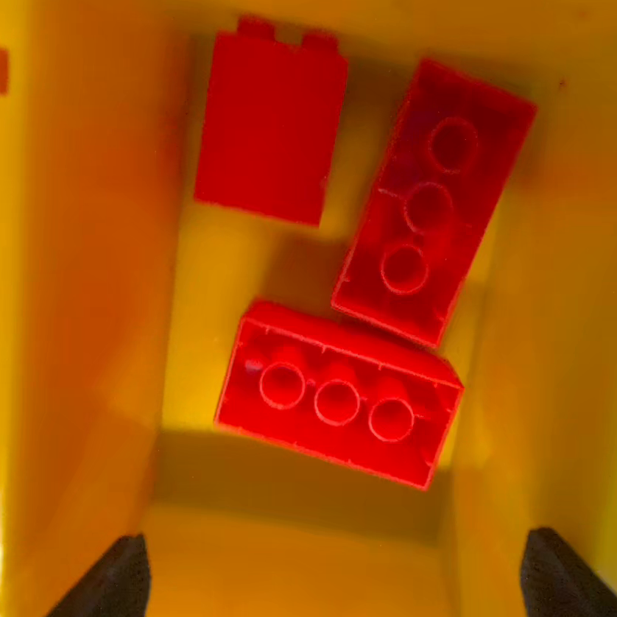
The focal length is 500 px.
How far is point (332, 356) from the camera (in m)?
0.134
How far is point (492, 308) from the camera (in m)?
0.145
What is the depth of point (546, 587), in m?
0.087
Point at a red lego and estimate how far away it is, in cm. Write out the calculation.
Position in the image: (345, 395)
Edges: (231, 359), (449, 427)
Apparent size = sqrt((449 - 231)^2 + (427 - 359)^2) = 228 px
Actual size ≈ 6.2 cm
Depth = focal length * actual size / apparent size = 500 * 6.2 / 228 = 13.6 cm
